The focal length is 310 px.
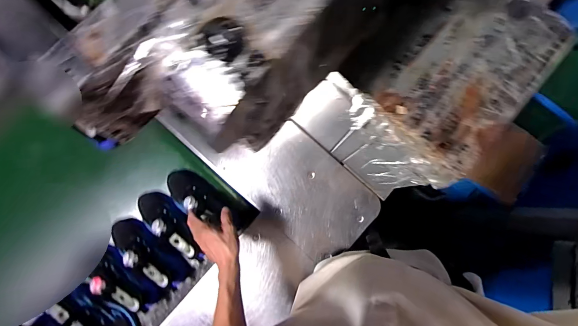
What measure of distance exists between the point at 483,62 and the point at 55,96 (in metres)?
0.98

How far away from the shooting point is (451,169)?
1.437ft

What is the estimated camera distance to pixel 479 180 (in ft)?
4.13

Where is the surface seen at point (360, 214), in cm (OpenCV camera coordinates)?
(19.3, 13.6, 83.2)

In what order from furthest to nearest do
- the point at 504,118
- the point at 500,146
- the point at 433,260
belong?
the point at 500,146 > the point at 433,260 > the point at 504,118

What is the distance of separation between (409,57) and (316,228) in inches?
19.97

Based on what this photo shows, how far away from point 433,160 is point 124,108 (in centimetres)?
39.2

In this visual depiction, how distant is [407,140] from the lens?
1.489ft

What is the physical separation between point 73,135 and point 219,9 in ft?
2.84

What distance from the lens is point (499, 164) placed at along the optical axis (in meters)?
1.20

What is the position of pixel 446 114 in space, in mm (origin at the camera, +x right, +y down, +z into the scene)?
(229, -70, 445)

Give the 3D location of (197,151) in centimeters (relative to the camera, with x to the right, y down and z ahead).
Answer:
(-24.6, -3.1, 83.7)

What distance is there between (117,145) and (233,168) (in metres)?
0.32

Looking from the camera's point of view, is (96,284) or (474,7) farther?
(96,284)

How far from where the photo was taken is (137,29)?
21.0 centimetres

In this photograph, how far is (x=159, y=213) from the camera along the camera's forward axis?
79.6 cm

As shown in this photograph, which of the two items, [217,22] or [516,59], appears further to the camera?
[516,59]

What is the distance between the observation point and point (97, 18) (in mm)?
208

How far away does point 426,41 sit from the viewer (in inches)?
18.09

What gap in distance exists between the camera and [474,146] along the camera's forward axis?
43.5 cm

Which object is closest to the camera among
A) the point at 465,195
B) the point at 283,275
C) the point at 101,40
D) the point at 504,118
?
the point at 101,40

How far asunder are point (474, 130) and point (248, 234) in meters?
0.57

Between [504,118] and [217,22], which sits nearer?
[217,22]
